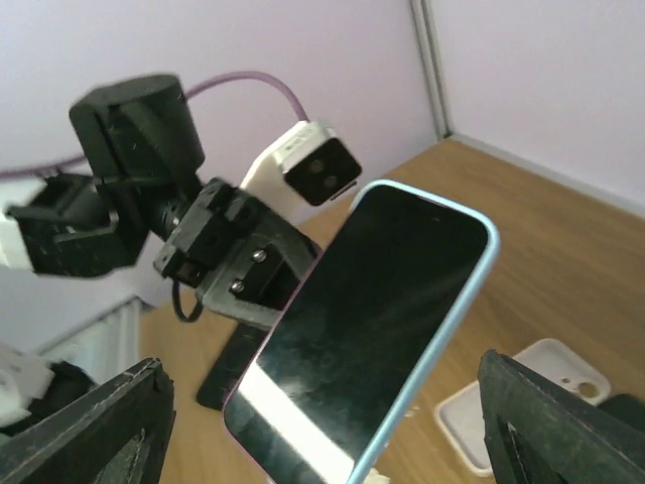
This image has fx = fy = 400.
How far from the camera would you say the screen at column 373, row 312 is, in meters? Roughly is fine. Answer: 0.18 m.
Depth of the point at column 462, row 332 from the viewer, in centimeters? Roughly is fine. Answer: 46 cm.
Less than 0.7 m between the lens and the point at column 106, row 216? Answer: Yes.
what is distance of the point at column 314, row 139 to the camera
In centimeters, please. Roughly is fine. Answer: 23 cm.
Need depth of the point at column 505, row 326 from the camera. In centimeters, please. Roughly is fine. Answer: 45 cm.
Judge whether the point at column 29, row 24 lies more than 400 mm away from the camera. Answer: Yes.
